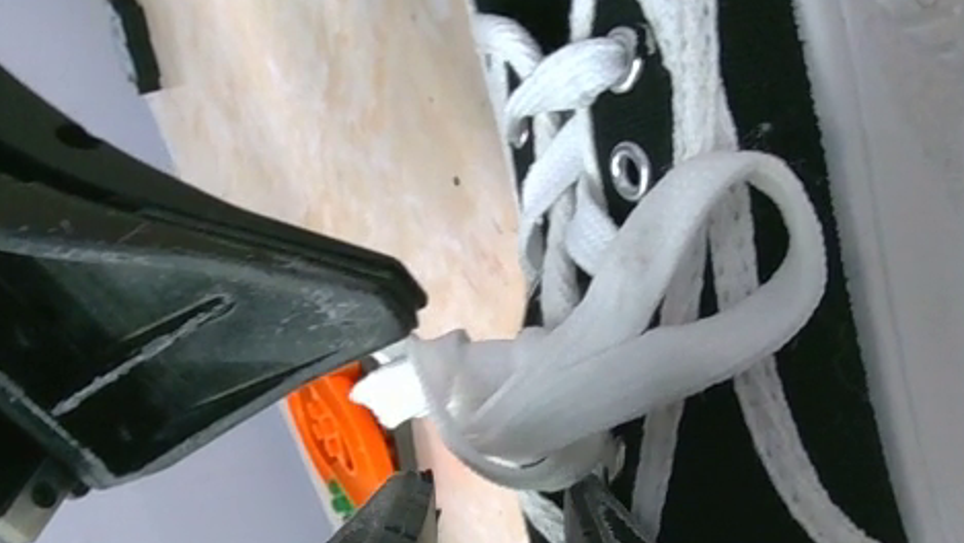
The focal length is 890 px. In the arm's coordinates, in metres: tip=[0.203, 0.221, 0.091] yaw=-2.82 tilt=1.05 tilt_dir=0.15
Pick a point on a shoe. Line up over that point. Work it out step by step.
Shoe: pixel (798, 422)
Where the gripper would land: (523, 476)
Error right in the picture: about 0.033 m
Error up in the picture: about 0.030 m
Picture right, in the arm's axes = (cos(yaw), sin(yaw)) = (cos(-2.82), sin(-2.82)) = (-0.949, -0.316)
Picture up, in the arm's axes = (-sin(yaw), cos(yaw)) = (0.316, -0.949)
Move = error right * picture right + error up * picture up = 0.033 * (-0.949, -0.316) + 0.030 * (0.316, -0.949) = (-0.022, -0.039) m
Target = tip + move = (0.203, 0.221) + (-0.022, -0.039) = (0.181, 0.182) m
Distance to move = sqrt((-0.022)^2 + (-0.039)^2) = 0.045 m
Lined up to begin with (within 0.02 m)? 0.045 >= 0.02, so no
